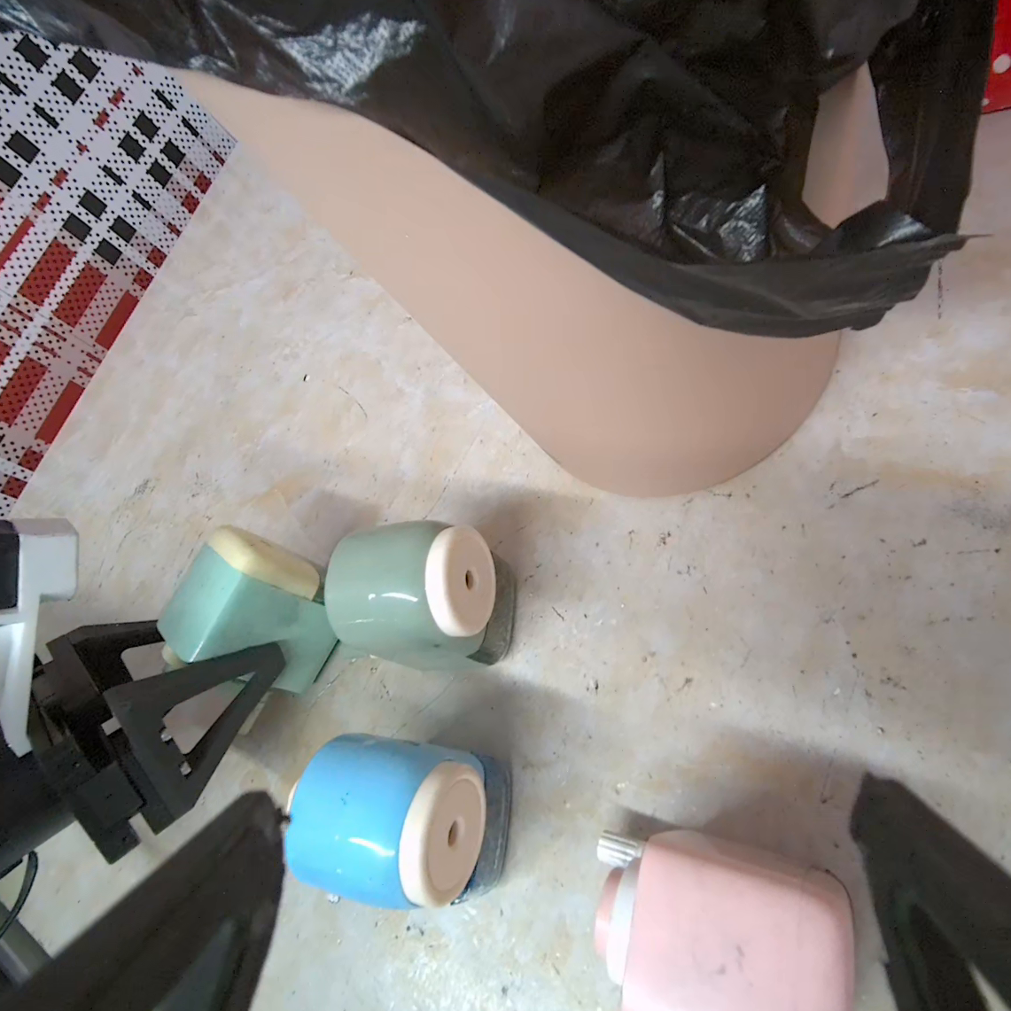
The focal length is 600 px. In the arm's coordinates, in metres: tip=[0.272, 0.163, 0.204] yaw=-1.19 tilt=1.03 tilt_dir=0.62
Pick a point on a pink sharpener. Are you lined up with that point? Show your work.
Pink sharpener: pixel (727, 933)
Spot straight below the gripper: (702, 852)
Error right in the image: about 0.006 m
Error up in the image: about -0.021 m
Image right, in the arm's axes = (cos(yaw), sin(yaw)) = (cos(-1.19), sin(-1.19)) = (0.372, -0.928)
Image up, in the arm's axes = (-sin(yaw), cos(yaw)) = (0.928, 0.372)
Move = error right * image right + error up * image up = 0.006 * (0.372, -0.928) + (-0.021) * (0.928, 0.372) = (-0.017, -0.013) m
Goal = tip + move = (0.272, 0.163) + (-0.017, -0.013) = (0.255, 0.150) m
Distance to move = sqrt((-0.017)^2 + (-0.013)^2) = 0.021 m
Lined up (within 0.02 m)? 0.021 >= 0.02, so no
